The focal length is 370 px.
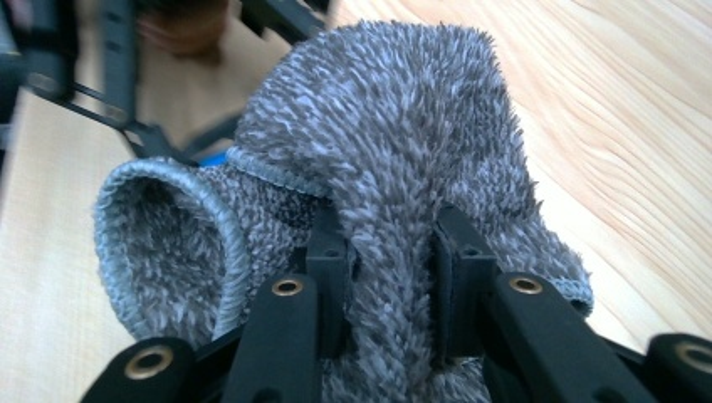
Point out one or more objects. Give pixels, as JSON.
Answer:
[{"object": "grey fluffy cloth", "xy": [395, 126]}]

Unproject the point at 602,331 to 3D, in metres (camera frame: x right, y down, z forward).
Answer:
(0.094, 0.050, 0.138)

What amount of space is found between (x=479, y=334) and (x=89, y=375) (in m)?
0.135

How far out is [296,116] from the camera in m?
0.088

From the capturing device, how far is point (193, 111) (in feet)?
0.642

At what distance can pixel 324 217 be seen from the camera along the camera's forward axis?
90mm

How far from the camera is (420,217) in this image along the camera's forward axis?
81mm

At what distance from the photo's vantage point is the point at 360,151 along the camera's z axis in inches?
3.25

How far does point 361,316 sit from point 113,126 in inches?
4.72

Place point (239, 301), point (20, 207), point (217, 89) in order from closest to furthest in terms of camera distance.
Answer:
1. point (239, 301)
2. point (20, 207)
3. point (217, 89)

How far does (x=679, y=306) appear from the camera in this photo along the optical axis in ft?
0.471

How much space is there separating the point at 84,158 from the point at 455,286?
0.620 feet

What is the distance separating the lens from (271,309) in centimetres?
6.1

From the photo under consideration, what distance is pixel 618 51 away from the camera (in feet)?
0.738

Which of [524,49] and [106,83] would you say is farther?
[524,49]

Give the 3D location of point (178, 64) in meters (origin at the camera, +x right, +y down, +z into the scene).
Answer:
(-0.104, -0.081, 0.215)

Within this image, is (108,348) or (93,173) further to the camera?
(93,173)

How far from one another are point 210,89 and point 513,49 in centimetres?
18.3
